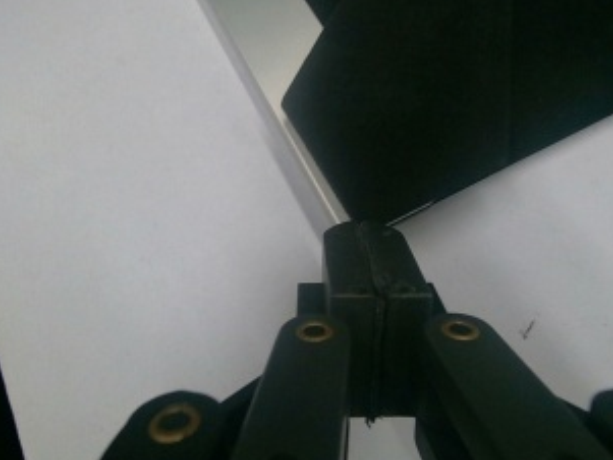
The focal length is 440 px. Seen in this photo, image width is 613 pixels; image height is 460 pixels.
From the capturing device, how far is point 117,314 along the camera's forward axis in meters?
0.123

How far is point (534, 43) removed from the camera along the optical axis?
0.486 ft

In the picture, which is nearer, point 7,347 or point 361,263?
point 361,263

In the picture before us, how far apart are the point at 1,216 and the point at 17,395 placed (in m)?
0.052

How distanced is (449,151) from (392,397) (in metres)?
0.085

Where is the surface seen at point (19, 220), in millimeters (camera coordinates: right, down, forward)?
(-85, -3, 133)

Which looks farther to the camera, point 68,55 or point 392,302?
point 68,55

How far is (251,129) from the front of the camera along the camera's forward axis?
0.141 metres

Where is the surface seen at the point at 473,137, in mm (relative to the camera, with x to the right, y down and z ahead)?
(53, -29, 137)

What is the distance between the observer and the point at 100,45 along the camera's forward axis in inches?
6.03

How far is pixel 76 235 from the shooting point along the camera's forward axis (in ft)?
0.430

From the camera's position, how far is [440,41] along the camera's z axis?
0.486ft

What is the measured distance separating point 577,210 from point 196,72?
0.422 ft

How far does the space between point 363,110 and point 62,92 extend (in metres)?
0.099

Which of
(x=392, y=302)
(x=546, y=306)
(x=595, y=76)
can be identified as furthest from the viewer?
(x=595, y=76)

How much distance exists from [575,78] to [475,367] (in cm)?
12.7

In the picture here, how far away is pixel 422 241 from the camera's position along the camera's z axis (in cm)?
12.8

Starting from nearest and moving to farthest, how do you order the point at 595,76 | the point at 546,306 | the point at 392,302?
the point at 392,302 → the point at 546,306 → the point at 595,76

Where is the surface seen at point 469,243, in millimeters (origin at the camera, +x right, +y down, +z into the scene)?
(48, 4, 127)

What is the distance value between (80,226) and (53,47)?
2.70 inches

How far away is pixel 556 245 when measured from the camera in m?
0.127

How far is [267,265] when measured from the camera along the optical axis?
127 millimetres

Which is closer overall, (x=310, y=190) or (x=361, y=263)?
(x=361, y=263)
